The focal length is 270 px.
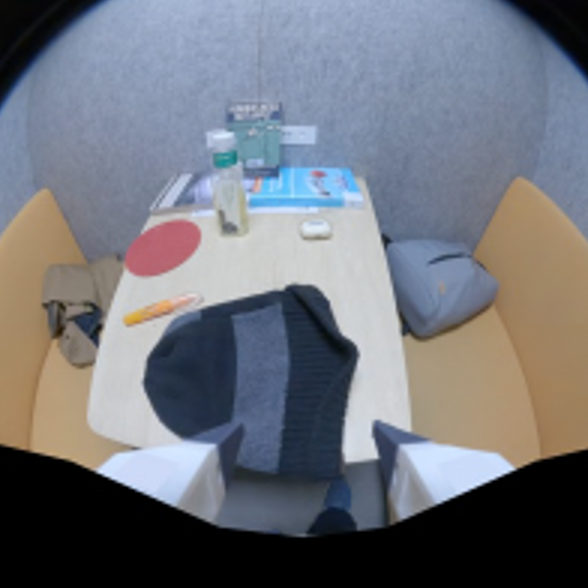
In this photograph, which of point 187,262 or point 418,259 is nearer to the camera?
point 187,262

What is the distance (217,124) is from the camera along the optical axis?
563 millimetres

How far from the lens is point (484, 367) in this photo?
59.3 cm

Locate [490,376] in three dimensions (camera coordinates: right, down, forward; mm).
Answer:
(568, 236, 572)

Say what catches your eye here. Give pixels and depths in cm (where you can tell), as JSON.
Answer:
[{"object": "blue book", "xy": [307, 187], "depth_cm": 59.0}, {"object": "red disc", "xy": [163, 247], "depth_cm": 48.4}, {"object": "orange pen", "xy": [160, 310], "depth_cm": 36.6}, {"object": "clear bottle", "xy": [229, 187]}, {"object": "dark knitted beanie", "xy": [253, 376], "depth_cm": 28.9}, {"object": "bench", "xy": [454, 376], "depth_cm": 58.5}]

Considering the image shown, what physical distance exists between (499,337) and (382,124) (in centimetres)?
74.8

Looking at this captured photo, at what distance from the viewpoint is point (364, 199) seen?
60.5 cm

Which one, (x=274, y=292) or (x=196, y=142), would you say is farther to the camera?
(x=196, y=142)

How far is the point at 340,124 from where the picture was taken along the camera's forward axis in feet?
1.88

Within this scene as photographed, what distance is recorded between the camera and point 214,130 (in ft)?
1.89

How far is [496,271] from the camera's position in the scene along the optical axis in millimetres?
745

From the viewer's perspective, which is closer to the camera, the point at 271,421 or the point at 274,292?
the point at 271,421

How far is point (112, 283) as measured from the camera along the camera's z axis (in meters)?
0.71

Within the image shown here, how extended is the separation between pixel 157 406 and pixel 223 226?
0.34 meters

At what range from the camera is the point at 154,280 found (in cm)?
42.6

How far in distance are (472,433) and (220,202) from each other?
77.3 cm

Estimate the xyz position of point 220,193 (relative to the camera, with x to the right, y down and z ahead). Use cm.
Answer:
(-12.9, -17.6, 42.3)

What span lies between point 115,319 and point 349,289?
0.40 m
